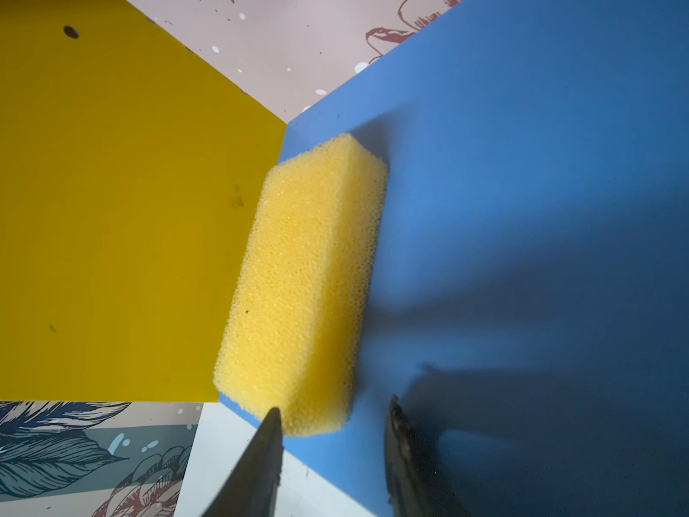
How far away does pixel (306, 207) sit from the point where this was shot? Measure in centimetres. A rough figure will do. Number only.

12

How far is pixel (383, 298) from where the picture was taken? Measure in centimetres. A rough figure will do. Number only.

12

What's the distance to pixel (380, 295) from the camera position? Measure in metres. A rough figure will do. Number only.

0.12

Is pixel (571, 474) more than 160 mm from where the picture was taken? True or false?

False

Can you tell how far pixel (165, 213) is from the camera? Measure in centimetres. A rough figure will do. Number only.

17

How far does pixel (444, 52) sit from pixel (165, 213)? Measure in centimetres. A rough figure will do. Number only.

17

